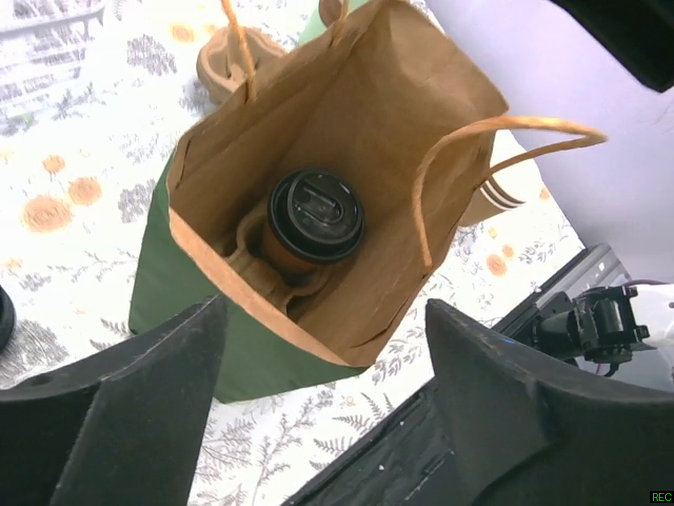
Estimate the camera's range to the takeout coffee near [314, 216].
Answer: 34.3 cm.
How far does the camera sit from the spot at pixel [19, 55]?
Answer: 41.3 cm.
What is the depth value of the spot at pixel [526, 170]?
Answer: 52.3 cm.
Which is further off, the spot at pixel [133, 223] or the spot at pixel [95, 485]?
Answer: The spot at pixel [133, 223].
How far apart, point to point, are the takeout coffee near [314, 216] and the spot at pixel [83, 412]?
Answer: 28.7 cm.
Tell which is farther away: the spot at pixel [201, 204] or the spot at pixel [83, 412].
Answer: The spot at pixel [201, 204].
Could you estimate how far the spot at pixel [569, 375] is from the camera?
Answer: 7.9 cm.
